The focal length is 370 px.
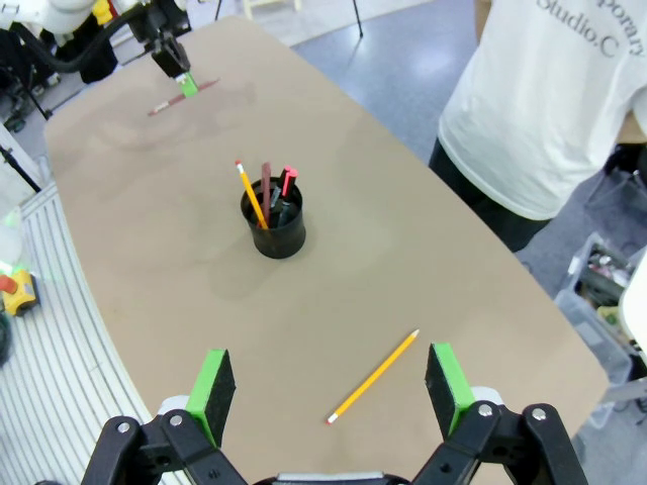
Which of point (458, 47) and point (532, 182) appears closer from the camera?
point (532, 182)

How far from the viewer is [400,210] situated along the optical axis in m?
0.59

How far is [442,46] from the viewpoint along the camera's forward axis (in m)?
2.26

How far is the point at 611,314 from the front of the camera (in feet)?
4.13

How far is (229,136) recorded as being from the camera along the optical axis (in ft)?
2.13

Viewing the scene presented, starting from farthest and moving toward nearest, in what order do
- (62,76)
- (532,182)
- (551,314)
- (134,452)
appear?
(62,76), (532,182), (551,314), (134,452)

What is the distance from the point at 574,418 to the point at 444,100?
1989 millimetres

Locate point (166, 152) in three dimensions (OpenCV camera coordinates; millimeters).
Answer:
(-300, -192, 638)

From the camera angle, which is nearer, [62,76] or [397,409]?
[397,409]

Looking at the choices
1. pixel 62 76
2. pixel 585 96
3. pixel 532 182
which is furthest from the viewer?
pixel 62 76

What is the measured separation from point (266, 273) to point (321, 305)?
0.10 meters

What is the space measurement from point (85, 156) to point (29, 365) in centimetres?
47.9

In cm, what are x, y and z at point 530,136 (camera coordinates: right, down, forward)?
(35.5, -20.0, 54.1)

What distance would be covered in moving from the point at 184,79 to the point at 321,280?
38.9 centimetres

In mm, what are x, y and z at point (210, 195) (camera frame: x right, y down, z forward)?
(-192, -98, 599)

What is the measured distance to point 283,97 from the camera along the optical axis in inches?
27.26

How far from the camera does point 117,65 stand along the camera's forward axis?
1.70 metres

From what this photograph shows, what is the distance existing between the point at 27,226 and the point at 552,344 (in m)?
1.17

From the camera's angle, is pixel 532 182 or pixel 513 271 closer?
pixel 513 271

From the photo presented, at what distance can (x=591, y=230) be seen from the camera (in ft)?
5.38

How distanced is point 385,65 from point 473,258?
200.6cm

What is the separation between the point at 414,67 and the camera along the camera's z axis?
2.14m

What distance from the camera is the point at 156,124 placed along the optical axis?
66.9 centimetres
